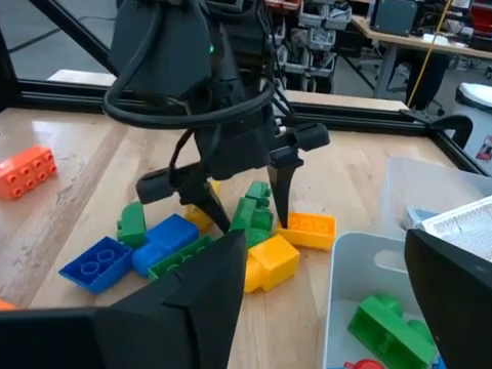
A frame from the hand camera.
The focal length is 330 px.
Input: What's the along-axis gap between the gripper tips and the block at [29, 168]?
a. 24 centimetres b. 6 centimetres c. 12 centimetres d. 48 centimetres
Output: a
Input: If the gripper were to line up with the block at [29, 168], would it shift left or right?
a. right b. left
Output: b
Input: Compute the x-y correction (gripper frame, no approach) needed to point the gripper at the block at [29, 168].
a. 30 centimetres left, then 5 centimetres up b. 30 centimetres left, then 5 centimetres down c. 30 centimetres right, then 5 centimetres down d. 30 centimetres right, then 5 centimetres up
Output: b
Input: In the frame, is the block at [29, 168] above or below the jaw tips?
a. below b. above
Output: b
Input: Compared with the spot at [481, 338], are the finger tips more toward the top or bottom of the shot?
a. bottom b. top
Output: b
